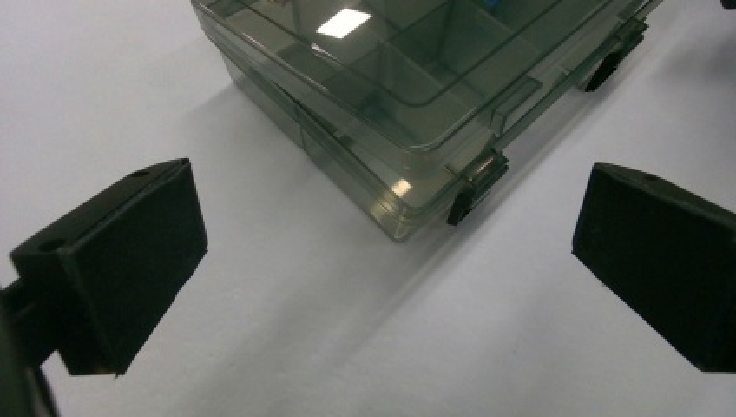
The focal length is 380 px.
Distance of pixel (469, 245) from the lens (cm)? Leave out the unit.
16.9
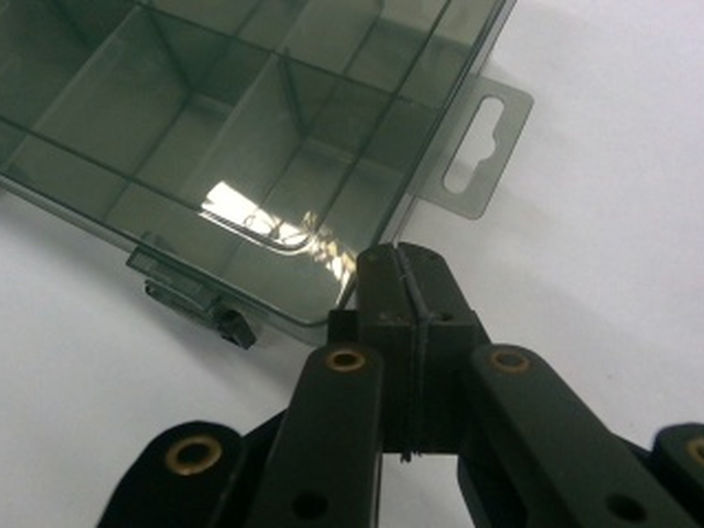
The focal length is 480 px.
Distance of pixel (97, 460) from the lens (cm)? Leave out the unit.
13.7
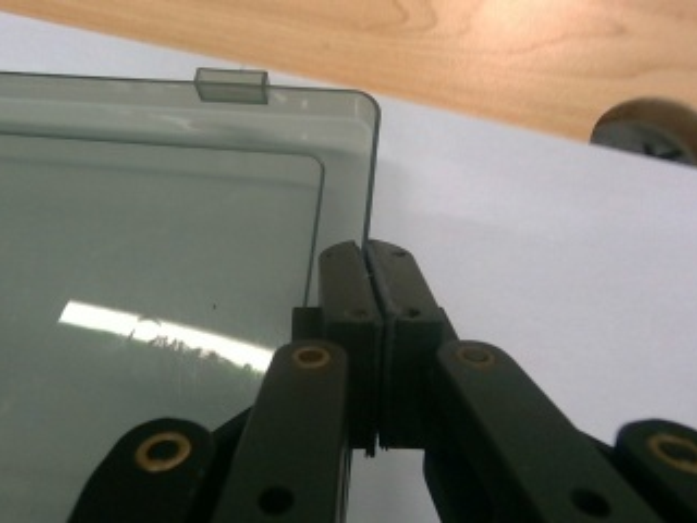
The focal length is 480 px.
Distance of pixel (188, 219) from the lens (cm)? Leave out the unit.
13.7
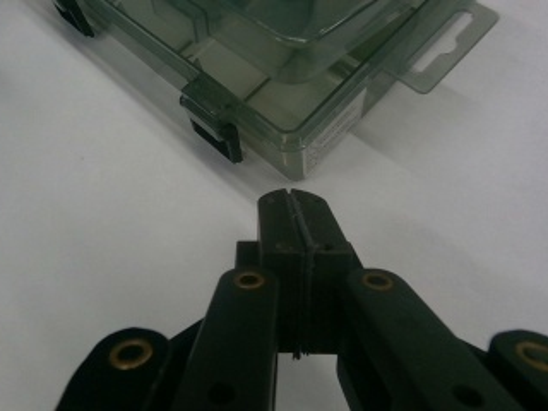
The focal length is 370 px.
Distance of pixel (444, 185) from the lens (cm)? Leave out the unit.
14.7
